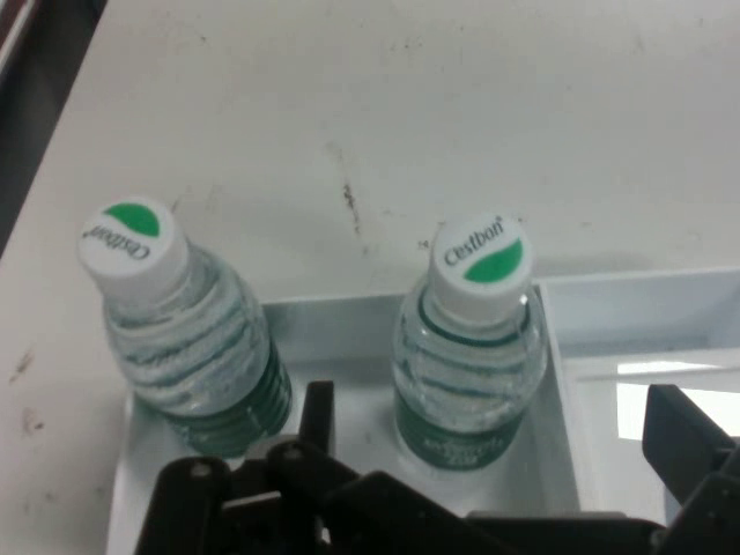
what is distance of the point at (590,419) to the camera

37.6 cm.

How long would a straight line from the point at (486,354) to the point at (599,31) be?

35.5 cm.

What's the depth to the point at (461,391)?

26.6 cm.

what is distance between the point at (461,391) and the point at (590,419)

14.1 cm.

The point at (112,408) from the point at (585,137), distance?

34.1 cm.

